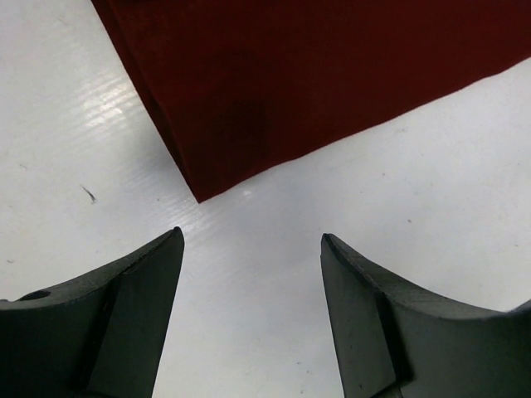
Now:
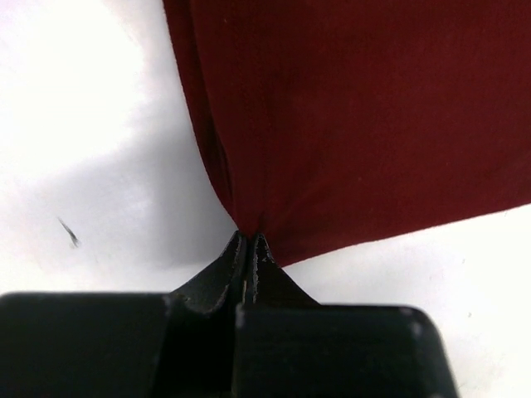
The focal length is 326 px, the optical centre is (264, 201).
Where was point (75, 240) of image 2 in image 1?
[93, 198]
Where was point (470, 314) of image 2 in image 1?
[408, 219]
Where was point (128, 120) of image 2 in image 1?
[110, 112]
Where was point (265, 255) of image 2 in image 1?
on the gripper
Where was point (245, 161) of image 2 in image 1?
[188, 123]
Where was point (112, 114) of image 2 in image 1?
[99, 109]
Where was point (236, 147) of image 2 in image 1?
[180, 115]
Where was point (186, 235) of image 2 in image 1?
[164, 184]
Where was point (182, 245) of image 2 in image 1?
[163, 191]
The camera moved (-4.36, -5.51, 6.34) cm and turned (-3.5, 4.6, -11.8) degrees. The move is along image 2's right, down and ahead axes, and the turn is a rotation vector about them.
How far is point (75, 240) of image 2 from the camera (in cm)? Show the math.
In image 1: (93, 198)
Lens distortion: small
Without the rotation = (93, 198) rotated by (3.5, -4.6, 11.8) degrees = (64, 138)
Disparity in y = 138 − 240 = -102 px
Pixels from centre = 138 − 201 = -63 px
Depth = (focal length × move down − pixels from centre × move ahead) ÷ disparity = (326 × (-5.51) − (-63) × 6.34) ÷ (-102) = (-1796.26 − (-399.42)) ÷ (-102) = -1396.84 ÷ (-102) = 13.7 cm
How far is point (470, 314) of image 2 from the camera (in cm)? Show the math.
In image 1: (408, 219)
Lens distortion: small
Without the rotation = (408, 219) rotated by (3.5, -4.6, 11.8) degrees = (373, 224)
Disparity in x = 373 − 470 = -97 px
Pixels from centre = 373 − 264 = 109 px
Depth = (focal length × move right − pixels from centre × move ahead) ÷ disparity = (326 × (-4.36) − 109 × 6.34) ÷ (-97) = (-1421.36 − 691.06) ÷ (-97) = -2112.42 ÷ (-97) = 21.8 cm
